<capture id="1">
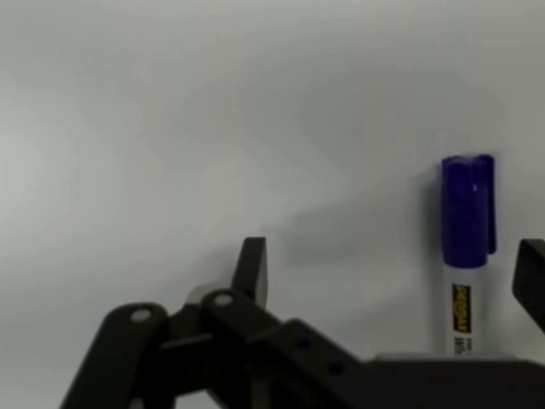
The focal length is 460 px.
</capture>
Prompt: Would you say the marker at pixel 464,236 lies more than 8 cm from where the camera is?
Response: yes

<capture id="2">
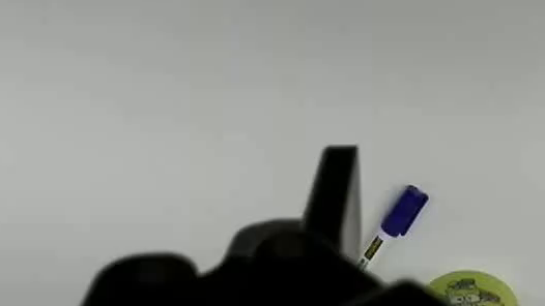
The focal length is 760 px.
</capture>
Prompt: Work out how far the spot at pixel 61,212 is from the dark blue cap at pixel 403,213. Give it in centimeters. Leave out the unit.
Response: 25.7

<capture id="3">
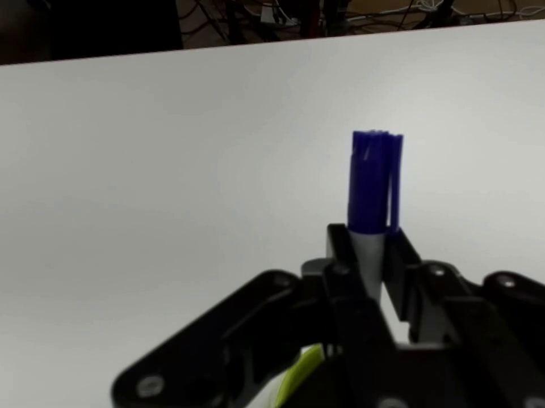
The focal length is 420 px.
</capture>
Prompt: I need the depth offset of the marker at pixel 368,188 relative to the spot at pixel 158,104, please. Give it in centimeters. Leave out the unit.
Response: -26.0

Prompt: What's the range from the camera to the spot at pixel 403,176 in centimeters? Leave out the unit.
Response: 39.3

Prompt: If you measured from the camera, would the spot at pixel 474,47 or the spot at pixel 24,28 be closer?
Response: spot at pixel 474,47

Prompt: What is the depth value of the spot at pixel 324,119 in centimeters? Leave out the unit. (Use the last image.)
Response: 41.6

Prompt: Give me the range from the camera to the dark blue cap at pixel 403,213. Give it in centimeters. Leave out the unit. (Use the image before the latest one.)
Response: 54.7

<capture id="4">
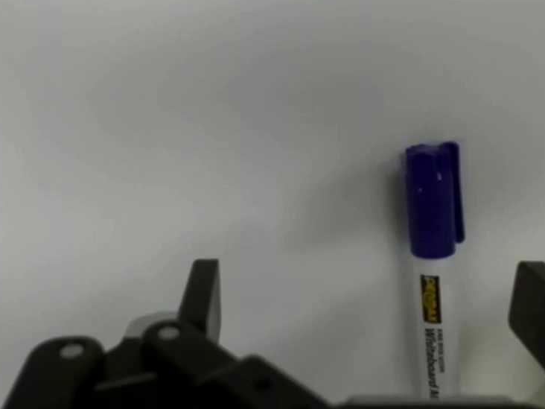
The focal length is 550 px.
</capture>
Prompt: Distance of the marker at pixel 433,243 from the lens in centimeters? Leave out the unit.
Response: 18.5

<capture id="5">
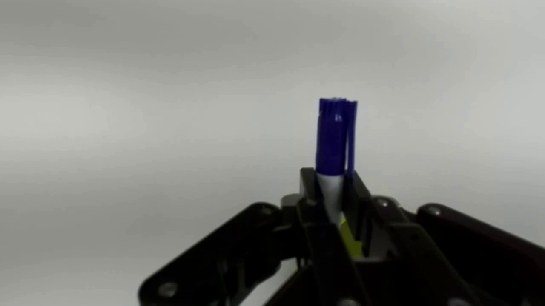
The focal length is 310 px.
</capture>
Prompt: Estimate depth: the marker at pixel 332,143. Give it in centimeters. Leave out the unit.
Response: 15.2

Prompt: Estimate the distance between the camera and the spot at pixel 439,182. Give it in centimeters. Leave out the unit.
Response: 39.4

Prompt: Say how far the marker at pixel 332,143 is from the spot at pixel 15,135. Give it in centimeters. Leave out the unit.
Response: 43.8

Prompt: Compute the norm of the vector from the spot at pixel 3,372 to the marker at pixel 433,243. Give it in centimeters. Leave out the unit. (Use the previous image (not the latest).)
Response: 16.9

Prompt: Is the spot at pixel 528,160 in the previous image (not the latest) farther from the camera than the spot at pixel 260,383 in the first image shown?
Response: yes

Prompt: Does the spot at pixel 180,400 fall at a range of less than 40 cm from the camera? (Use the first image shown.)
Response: yes

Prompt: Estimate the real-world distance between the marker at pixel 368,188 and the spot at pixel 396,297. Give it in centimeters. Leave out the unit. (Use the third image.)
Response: 4.0

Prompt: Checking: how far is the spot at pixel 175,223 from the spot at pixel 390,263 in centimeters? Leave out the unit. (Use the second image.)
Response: 16.3

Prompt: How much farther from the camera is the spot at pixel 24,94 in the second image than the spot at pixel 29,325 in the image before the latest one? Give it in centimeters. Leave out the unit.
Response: 38.2

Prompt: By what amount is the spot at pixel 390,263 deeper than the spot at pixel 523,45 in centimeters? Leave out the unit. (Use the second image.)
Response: 8.4

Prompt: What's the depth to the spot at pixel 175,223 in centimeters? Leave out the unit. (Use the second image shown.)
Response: 60.2

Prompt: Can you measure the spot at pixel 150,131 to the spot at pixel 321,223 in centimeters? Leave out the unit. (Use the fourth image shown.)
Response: 6.8

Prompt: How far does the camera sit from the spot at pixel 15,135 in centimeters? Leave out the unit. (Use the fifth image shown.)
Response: 40.1

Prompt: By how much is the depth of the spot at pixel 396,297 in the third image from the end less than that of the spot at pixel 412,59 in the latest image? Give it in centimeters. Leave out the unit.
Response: 24.7

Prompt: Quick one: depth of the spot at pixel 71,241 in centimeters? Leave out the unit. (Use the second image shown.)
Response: 62.7

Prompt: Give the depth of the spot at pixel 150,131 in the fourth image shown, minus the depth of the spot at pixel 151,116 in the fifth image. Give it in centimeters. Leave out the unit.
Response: -21.4

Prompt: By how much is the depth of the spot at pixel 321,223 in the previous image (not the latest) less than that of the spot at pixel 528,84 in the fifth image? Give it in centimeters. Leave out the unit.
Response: 19.2

